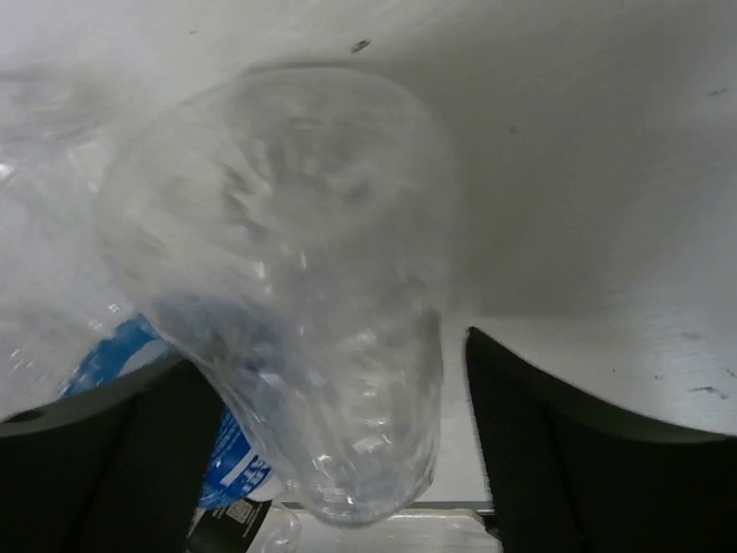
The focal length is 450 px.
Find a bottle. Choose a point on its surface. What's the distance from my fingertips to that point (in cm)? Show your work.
Where the fingertips would meet: pixel (349, 333), depth ≈ 14.9 cm
Bottle: pixel (272, 218), depth ≈ 11.5 cm
Forward = object depth − fingertip depth = 11.5 − 14.9 = -3.4 cm
Right of the fingertips ≈ -1.8 cm
Down from the fingertips ≈ -3.3 cm
Total distance = √(forward² + right² + down²) = √((-3.4)² + (-1.8)² + (-3.3)²) = 5.1 cm
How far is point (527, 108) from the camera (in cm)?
10.0
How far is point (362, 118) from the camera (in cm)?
10.4
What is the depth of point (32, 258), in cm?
17.5
